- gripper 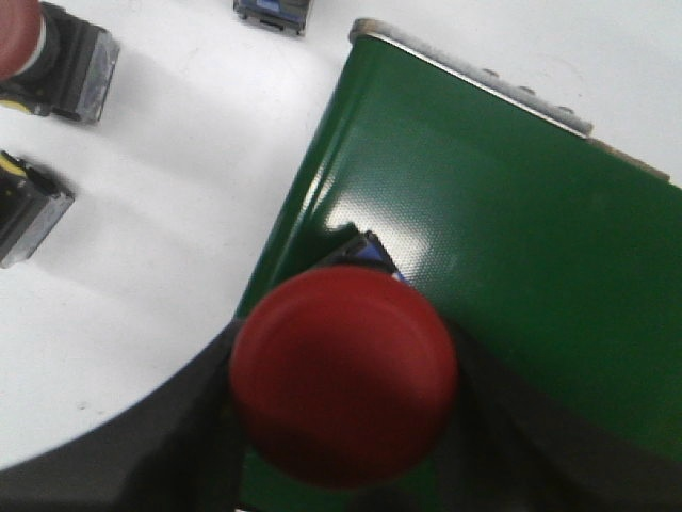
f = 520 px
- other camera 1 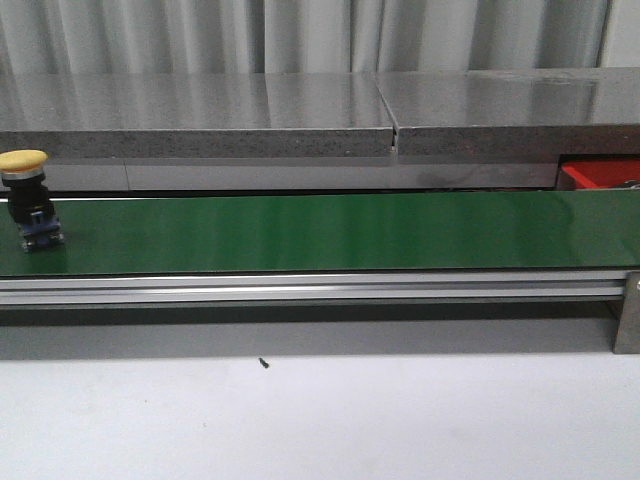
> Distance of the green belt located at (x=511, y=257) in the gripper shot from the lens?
16.8 cm.
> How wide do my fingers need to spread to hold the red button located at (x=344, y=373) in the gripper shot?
4.1 cm.
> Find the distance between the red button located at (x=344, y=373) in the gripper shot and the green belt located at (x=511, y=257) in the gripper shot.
9.4 cm.
